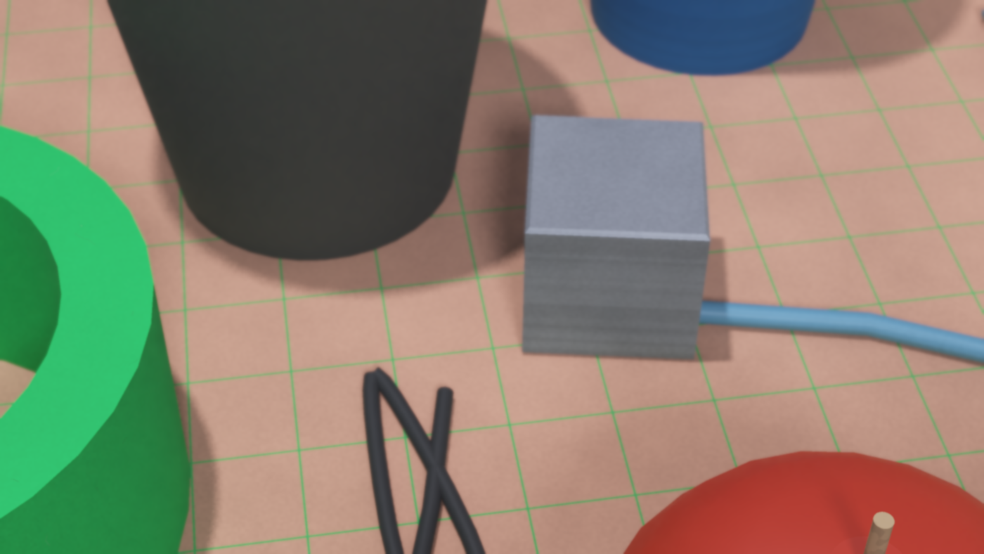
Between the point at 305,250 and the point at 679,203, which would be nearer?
the point at 679,203

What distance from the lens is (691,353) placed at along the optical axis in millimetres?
317

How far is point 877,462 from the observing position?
0.226 meters

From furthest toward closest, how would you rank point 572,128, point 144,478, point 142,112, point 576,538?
point 142,112 > point 572,128 > point 576,538 > point 144,478

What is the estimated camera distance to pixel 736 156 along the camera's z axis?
0.361 m

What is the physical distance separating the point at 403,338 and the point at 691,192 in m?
0.064

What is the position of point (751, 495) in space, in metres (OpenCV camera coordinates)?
(0.035, 0.029, 0.219)

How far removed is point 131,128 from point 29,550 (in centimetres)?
14.7

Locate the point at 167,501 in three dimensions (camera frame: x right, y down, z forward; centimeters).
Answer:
(-5.4, 3.8, 27.6)

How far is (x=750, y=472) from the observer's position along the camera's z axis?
0.226m

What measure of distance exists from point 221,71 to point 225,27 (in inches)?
0.47

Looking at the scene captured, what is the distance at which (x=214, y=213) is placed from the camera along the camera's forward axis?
13.17 inches

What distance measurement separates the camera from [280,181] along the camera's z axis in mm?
317

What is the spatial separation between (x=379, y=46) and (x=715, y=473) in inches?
3.85

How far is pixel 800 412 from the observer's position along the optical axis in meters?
0.309

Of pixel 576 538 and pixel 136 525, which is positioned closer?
pixel 136 525

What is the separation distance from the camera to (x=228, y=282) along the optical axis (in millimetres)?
333
